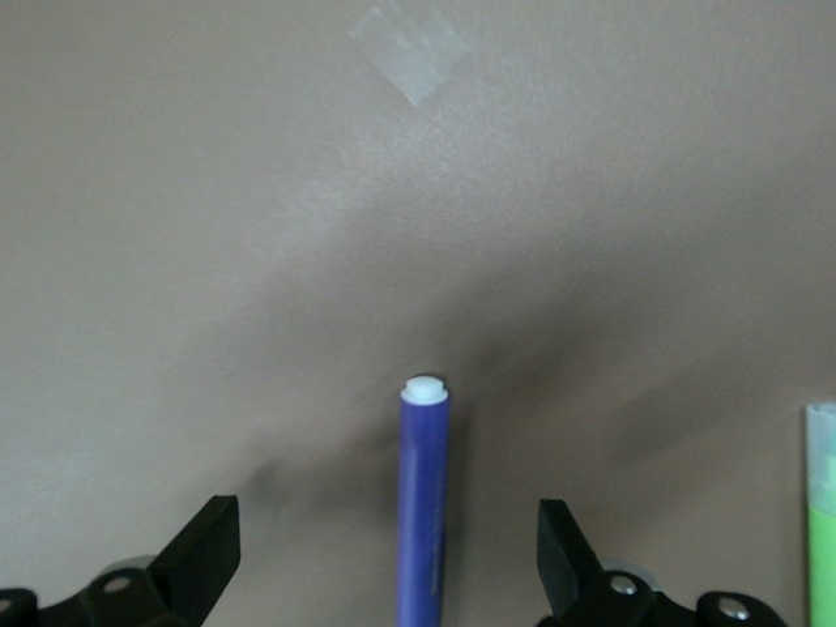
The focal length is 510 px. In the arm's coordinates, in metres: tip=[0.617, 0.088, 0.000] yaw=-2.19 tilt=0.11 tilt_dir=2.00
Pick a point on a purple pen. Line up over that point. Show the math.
Purple pen: pixel (421, 511)
Spot straight below the gripper: (392, 502)
Error right in the picture ~ 0.010 m
Error up in the picture ~ 0.000 m
Picture right, in the arm's axes = (cos(yaw), sin(yaw)) = (cos(-2.19), sin(-2.19)) = (-0.580, -0.814)
Picture up, in the arm's axes = (-sin(yaw), cos(yaw)) = (0.814, -0.580)
Move = error right * picture right + error up * picture up = 0.010 * (-0.580, -0.814) + 0.000 * (0.814, -0.580) = (-0.006, -0.008) m
Target = tip + move = (0.617, 0.088) + (-0.006, -0.008) = (0.611, 0.080) m
Distance to move = sqrt((-0.006)**2 + (-0.008)**2) = 0.010 m
Lined up to begin with (within 0.02 m)? 0.010 < 0.02, so yes
